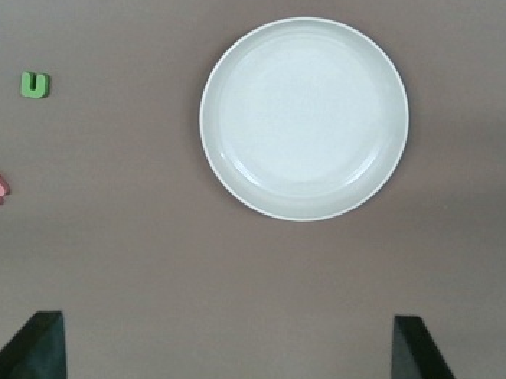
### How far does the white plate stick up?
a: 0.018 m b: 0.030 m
a

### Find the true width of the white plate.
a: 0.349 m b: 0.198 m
b

